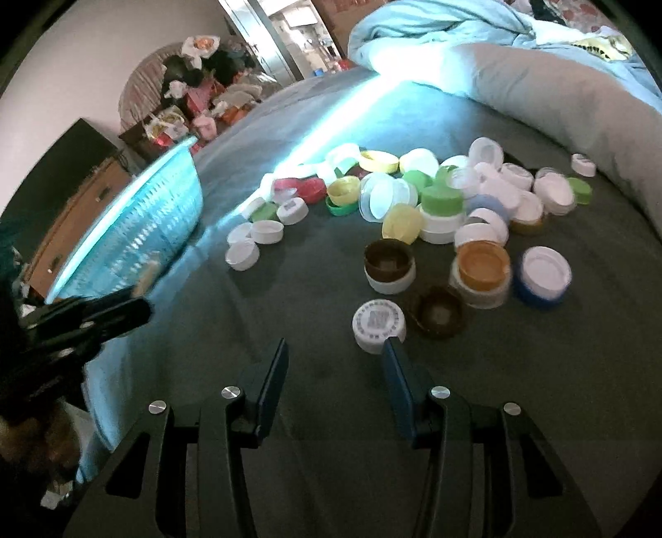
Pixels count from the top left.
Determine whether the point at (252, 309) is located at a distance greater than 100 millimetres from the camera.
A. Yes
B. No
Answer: A. Yes
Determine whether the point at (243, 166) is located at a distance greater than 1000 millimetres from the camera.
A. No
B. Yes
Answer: A. No
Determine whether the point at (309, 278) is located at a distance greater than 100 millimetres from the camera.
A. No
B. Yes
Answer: B. Yes
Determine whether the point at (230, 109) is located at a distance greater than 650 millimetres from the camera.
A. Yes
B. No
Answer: A. Yes
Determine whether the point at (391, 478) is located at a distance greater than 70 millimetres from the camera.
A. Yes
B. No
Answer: A. Yes
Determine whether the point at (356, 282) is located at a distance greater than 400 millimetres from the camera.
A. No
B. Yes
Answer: A. No
